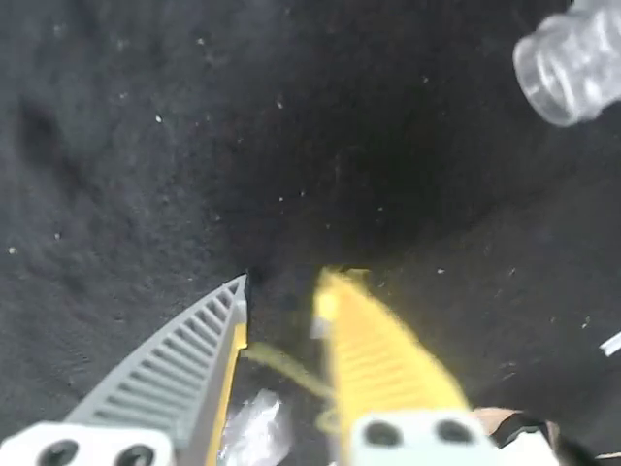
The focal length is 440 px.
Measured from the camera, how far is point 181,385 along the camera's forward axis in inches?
3.49

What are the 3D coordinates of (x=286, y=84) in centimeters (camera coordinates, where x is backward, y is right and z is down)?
(-10.0, -0.3, -3.2)

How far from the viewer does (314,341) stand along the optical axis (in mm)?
148

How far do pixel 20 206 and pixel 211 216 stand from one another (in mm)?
46

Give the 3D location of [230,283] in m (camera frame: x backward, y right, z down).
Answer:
(-0.125, -0.020, 0.016)

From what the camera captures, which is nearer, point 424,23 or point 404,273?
point 424,23

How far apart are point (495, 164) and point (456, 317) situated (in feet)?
0.184

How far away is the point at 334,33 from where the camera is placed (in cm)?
9.5

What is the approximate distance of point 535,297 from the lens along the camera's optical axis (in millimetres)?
147

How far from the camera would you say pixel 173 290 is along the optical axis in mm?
129

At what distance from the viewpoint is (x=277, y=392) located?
0.161 metres

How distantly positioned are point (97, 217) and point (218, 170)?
0.111 ft

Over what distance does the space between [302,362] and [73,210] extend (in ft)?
0.287

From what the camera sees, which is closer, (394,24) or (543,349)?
(394,24)

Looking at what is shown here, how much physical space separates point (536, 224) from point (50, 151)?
13.1cm

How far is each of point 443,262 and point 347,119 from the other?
56 mm

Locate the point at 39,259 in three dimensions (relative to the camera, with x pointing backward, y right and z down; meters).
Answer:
(-0.118, -0.069, 0.009)

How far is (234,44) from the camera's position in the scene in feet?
0.309

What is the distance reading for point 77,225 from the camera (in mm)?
114

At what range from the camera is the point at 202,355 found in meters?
0.098
